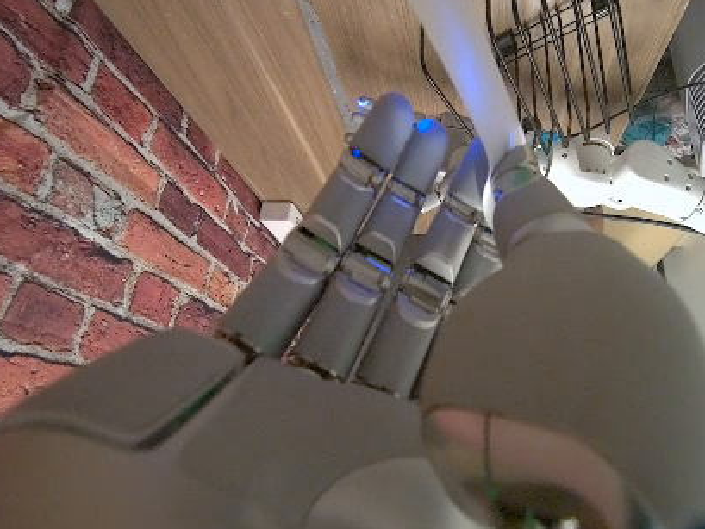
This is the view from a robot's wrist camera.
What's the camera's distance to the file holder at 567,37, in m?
From where the picture was taken, the file holder at 567,37 is about 0.45 metres away.
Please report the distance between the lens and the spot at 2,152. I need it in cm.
Measured from the camera, the spot at 2,152 is 46 centimetres away.
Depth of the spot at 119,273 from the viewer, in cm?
The estimated depth of the spot at 119,273 from the camera is 58 centimetres.
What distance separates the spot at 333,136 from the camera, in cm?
The camera sees the spot at 333,136 at a depth of 70 centimetres.
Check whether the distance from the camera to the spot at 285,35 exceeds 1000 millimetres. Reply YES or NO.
NO
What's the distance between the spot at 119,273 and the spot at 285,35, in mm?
The real-world distance between the spot at 119,273 and the spot at 285,35 is approximately 364 millimetres.
